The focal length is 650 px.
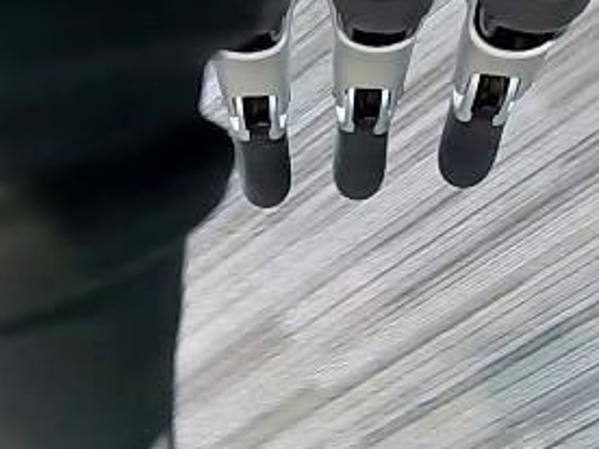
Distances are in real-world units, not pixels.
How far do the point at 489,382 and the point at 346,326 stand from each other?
0.14 m

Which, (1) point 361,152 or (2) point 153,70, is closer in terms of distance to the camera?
(2) point 153,70

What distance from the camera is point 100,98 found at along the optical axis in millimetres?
53

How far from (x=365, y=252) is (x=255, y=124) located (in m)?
0.48

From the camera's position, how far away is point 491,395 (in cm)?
59.2

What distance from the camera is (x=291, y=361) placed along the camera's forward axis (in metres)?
0.65

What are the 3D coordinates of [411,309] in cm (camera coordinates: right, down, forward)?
(10.5, 8.1, 61.6)

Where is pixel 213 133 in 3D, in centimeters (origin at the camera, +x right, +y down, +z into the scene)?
(-0.8, -0.9, 6.4)

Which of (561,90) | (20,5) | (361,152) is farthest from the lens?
(561,90)

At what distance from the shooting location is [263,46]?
0.14 metres

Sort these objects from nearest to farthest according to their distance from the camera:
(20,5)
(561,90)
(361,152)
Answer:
(20,5)
(361,152)
(561,90)

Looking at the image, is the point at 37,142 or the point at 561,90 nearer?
the point at 37,142

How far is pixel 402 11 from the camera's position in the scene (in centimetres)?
12.1

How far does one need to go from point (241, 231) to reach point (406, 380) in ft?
0.72

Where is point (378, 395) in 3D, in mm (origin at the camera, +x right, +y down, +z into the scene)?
(76, 165, 624)

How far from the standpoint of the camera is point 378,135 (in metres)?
0.18

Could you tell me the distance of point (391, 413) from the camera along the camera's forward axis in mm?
620

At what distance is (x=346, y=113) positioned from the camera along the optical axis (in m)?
0.17

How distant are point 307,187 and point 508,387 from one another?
265mm

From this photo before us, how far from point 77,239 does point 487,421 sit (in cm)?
59.8

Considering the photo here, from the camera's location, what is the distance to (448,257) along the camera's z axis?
0.61 m

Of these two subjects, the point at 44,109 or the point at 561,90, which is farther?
the point at 561,90

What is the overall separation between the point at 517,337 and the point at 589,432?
0.329 ft
